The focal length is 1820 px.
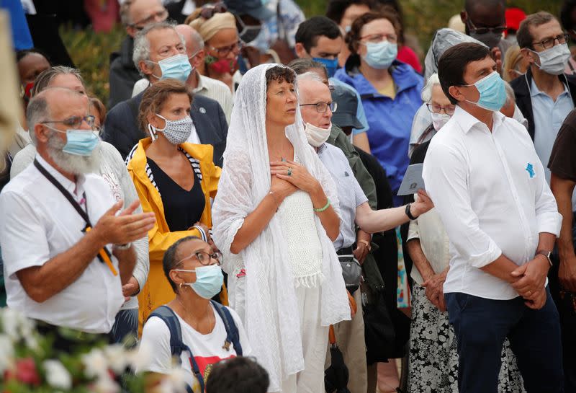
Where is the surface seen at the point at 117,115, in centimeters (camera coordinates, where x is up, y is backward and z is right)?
(54, -1221, -114)

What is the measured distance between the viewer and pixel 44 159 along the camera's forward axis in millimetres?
8148

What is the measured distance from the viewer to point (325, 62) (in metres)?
15.1

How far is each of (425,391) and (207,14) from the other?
455 cm

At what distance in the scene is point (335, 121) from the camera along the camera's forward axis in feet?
41.8

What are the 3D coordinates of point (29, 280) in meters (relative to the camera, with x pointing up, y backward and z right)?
(-0.36, -7.75, -1.10)

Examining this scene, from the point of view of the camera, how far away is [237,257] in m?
10.00

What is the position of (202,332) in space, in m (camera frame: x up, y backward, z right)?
(-0.68, -9.10, -0.43)

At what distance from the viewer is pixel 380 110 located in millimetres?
14695

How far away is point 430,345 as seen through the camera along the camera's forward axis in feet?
38.6

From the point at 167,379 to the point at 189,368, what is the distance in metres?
3.84

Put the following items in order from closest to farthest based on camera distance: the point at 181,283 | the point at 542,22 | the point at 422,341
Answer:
the point at 181,283 → the point at 422,341 → the point at 542,22

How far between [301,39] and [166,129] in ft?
14.3

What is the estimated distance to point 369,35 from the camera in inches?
596

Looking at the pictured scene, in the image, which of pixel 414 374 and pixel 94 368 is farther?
pixel 414 374

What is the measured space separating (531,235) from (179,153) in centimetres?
270

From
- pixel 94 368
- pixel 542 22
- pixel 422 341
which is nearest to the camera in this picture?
pixel 94 368

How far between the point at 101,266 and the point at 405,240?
4548 millimetres

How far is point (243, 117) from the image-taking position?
1003cm

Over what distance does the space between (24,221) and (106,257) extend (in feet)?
1.59

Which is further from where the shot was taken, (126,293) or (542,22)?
(542,22)

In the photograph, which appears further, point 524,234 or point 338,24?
point 338,24

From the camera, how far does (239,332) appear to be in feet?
30.6
